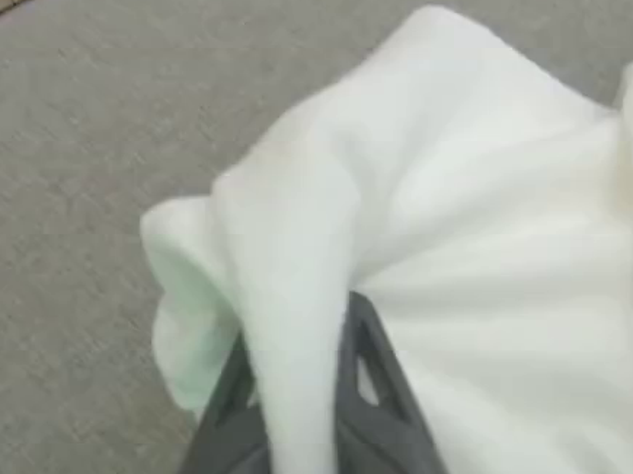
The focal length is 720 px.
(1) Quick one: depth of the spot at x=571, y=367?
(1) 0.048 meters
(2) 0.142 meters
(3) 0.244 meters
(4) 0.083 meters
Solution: (2)
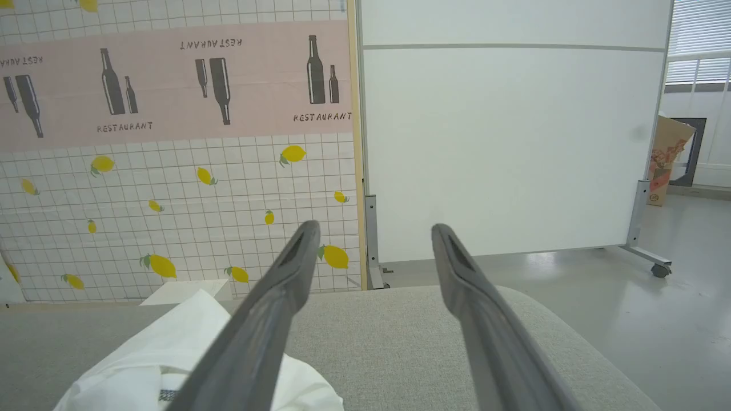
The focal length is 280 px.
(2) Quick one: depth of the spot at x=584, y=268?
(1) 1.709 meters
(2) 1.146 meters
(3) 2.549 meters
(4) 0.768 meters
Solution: (2)
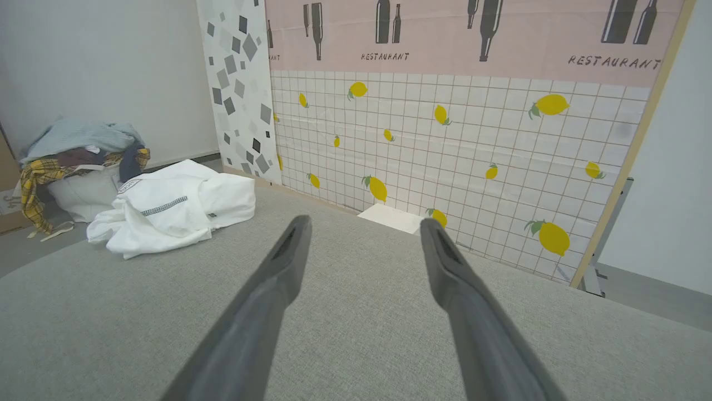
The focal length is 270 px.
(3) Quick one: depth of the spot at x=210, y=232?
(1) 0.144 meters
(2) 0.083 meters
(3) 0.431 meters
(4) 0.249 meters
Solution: (3)
